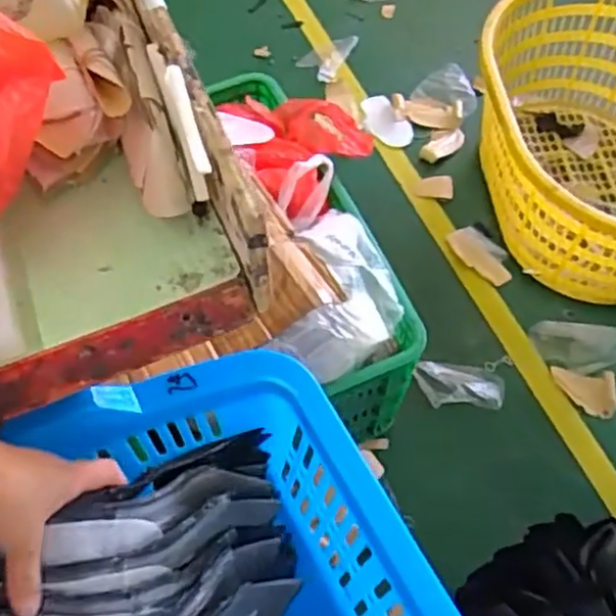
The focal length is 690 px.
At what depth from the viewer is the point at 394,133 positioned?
1.550m

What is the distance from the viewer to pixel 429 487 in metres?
1.254

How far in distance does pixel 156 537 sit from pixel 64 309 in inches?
7.04

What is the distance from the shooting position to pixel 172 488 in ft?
1.719

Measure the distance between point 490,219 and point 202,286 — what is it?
104.5cm

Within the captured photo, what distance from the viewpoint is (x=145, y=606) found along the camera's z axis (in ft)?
1.595

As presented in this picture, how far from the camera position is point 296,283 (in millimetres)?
865

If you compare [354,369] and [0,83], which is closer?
[0,83]

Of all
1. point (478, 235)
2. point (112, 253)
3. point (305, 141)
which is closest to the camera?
point (112, 253)

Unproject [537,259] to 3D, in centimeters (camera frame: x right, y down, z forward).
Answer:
(43.0, -9.2, 131.6)

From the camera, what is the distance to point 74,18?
51.0 cm

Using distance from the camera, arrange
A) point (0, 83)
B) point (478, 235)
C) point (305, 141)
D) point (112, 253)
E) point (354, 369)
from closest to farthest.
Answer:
point (0, 83)
point (112, 253)
point (354, 369)
point (305, 141)
point (478, 235)

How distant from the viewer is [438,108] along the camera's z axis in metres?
1.566

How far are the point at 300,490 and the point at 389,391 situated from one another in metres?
0.442

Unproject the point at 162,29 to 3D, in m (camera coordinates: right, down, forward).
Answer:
(-0.104, -0.200, 0.482)

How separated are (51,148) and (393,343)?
0.610m

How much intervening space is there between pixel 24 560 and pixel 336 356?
52.2cm

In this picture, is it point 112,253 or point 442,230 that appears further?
point 442,230

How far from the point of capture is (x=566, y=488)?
1.188 meters

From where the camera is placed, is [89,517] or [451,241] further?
[451,241]

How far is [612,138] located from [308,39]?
2.439 ft

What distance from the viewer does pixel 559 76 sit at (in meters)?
1.545

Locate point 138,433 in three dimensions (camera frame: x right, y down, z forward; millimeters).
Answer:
(-137, 100, 553)
